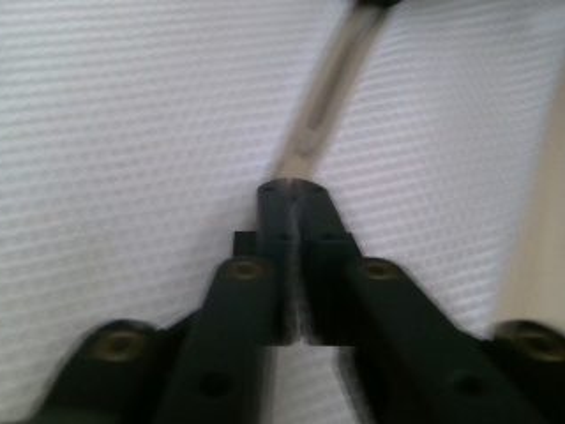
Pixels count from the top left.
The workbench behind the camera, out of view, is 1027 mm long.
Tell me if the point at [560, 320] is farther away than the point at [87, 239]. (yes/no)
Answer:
yes
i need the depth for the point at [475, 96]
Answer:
about 15.7 cm
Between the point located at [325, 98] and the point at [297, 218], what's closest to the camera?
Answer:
the point at [297, 218]
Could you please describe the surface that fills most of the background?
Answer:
It is a white or pale grey surface with a fine, ridged, woven-looking texture.
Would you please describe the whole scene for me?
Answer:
A dark gripper with two jaws reaches in from the bottom of the photo, its tips meeting at the end of a slim beige item with a groove along it and a dark part at the far end. Beneath them is a pale, finely textured surface. A beige strip runs along the right side.
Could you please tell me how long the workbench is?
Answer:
1027 mm
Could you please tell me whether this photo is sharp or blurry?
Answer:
The photo is rather blurry, with soft edges throughout.
